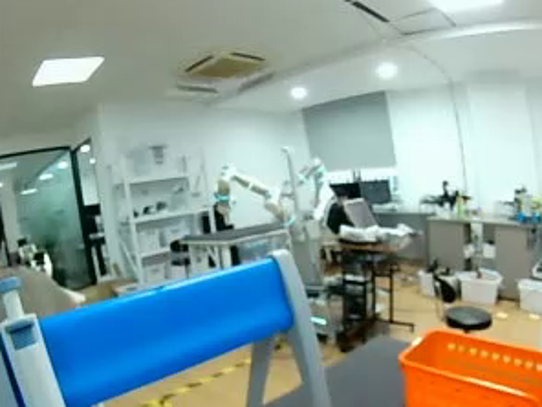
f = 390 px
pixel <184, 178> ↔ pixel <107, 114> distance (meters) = 1.316
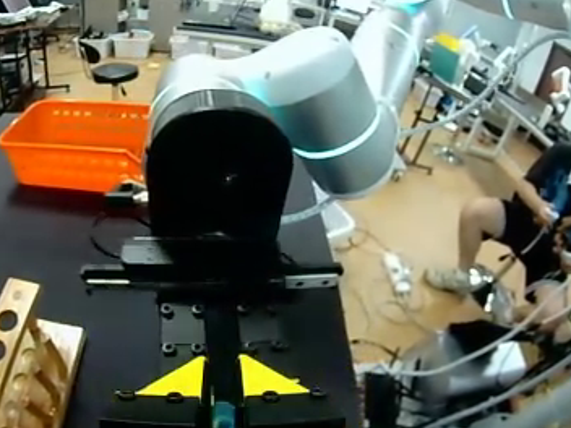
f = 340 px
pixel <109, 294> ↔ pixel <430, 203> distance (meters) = 2.270
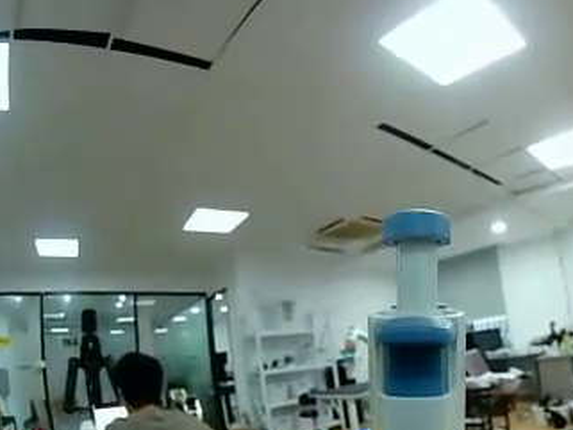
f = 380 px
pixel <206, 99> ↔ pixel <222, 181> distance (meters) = 1.121
